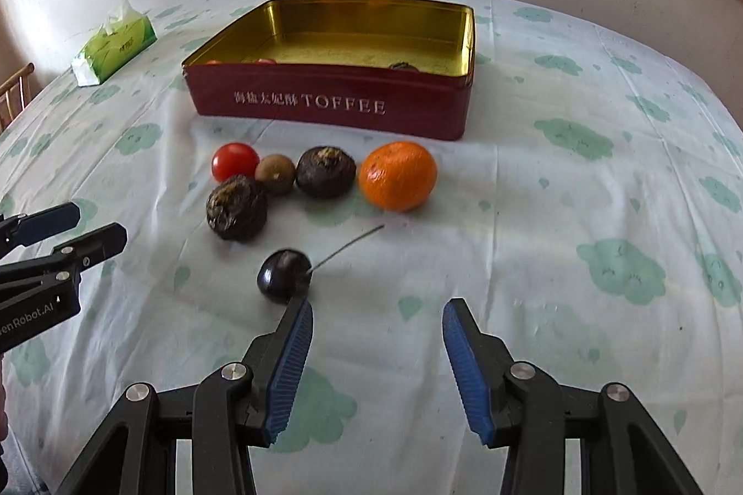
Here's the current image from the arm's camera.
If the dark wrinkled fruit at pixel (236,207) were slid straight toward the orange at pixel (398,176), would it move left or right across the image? Right
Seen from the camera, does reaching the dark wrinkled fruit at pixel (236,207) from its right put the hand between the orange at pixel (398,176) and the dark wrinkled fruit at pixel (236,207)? Yes
